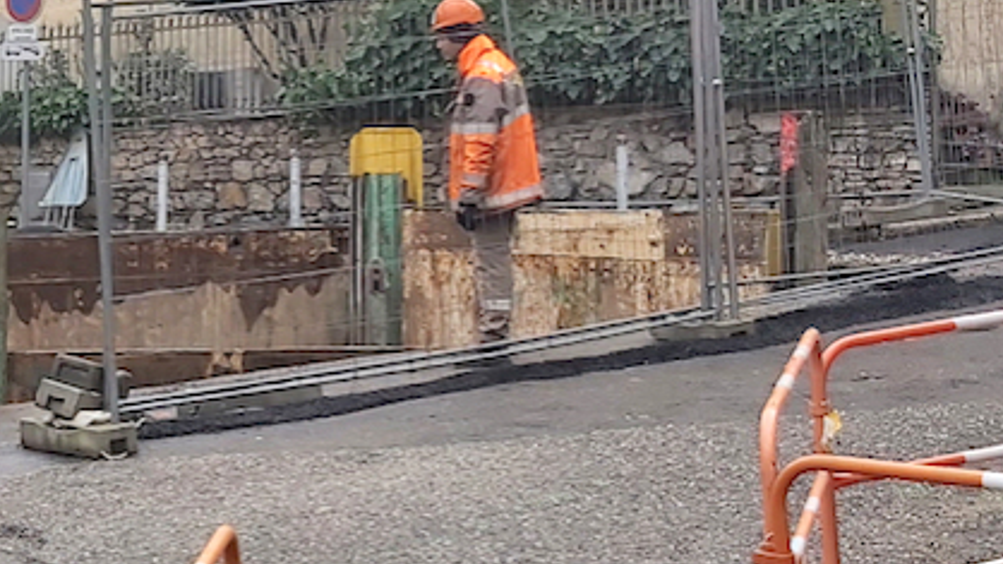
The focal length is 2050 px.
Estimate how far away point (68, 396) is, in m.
9.469
